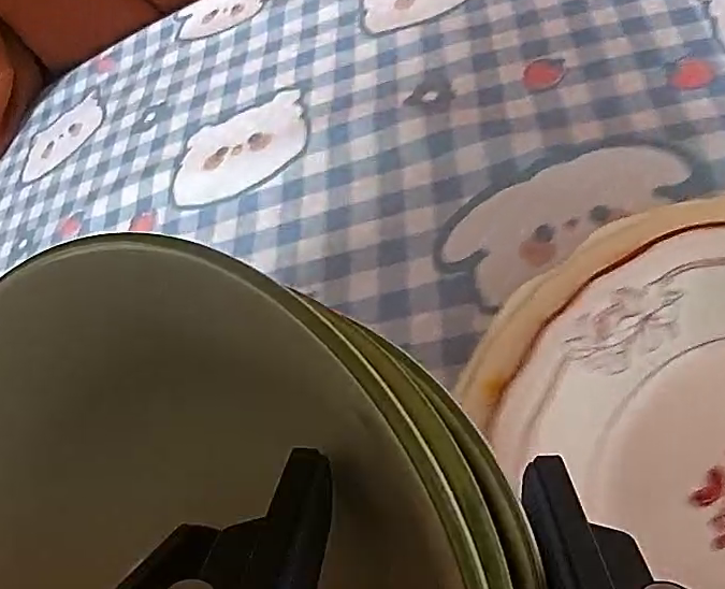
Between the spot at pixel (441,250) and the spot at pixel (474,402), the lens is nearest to the spot at pixel (474,402).
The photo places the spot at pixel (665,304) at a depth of 20.2 cm.
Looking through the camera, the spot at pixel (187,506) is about 13.0 cm away.
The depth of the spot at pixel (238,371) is 11.3 cm.
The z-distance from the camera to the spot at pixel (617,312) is 20.4 cm.
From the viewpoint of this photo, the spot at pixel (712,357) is 20.1 cm away.
